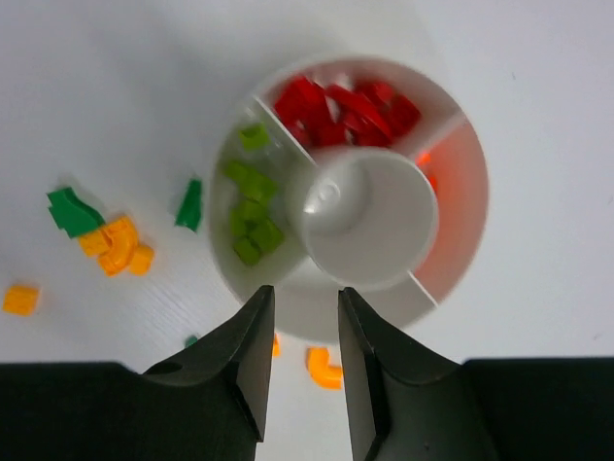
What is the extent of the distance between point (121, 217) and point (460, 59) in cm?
26.4

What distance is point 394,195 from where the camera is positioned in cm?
19.8

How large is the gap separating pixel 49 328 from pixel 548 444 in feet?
1.055

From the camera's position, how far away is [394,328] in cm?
9.6

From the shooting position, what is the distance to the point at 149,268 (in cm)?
27.3

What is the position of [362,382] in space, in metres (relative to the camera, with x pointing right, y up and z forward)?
(0.011, -0.031, 0.076)

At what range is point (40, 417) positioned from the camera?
3.1cm

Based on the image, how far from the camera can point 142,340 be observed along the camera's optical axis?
28.6 centimetres

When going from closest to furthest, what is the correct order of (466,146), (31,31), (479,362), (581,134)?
(479,362) < (466,146) < (31,31) < (581,134)

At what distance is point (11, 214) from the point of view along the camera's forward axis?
9.87 inches

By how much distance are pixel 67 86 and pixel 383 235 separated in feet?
0.702

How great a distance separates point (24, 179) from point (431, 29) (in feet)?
0.956

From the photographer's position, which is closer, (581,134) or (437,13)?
(437,13)

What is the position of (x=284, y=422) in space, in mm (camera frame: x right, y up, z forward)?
(-20, -164, 323)

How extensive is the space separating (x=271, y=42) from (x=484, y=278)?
0.821 ft

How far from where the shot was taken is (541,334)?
0.348 metres

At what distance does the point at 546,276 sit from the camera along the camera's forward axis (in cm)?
33.3

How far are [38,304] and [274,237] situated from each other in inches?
6.92

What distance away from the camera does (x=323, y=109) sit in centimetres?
22.2

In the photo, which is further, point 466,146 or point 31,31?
point 31,31

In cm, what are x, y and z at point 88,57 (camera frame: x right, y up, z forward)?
(-13.5, 10.6, 23.7)

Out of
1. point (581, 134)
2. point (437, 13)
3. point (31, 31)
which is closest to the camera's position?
point (31, 31)
